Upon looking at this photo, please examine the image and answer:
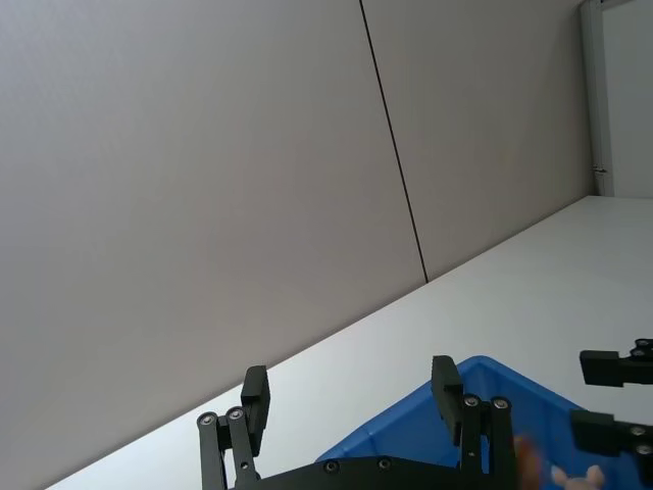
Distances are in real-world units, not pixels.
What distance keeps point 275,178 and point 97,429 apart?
14.39 inches

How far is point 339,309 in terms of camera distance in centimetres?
59.1

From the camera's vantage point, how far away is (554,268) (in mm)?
584

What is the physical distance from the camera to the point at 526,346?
45.0cm

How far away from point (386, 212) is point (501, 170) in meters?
0.241

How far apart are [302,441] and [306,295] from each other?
0.662ft

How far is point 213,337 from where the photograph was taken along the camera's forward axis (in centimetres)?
51.3

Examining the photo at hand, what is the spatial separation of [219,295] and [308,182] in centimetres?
18.7

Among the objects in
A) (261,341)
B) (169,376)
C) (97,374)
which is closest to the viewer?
(97,374)

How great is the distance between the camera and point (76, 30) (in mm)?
407

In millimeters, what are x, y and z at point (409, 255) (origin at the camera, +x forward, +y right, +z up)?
(631, 128, -26)

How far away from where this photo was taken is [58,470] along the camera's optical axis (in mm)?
450

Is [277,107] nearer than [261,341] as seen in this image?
Yes

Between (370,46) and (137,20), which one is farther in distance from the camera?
(370,46)

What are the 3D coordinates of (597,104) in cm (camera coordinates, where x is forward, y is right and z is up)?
(71.0, 48.0, 24.0)

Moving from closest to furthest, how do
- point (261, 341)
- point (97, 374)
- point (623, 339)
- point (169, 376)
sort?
1. point (623, 339)
2. point (97, 374)
3. point (169, 376)
4. point (261, 341)

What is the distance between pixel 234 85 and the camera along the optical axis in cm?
48.2

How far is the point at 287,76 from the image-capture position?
508 millimetres

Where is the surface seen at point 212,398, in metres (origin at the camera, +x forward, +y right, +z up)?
(0.522, -0.151, -0.208)

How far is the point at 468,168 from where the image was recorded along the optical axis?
2.151 ft

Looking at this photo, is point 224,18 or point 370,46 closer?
point 224,18

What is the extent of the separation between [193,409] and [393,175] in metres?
0.419

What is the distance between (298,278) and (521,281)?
0.322 m
